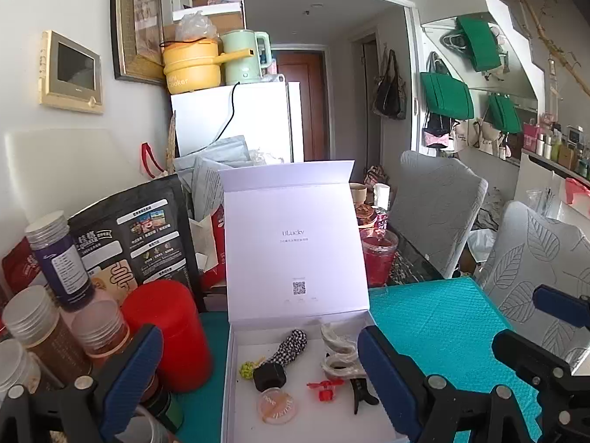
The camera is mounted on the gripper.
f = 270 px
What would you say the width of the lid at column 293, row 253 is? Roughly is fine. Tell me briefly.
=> Probably around 22 centimeters.
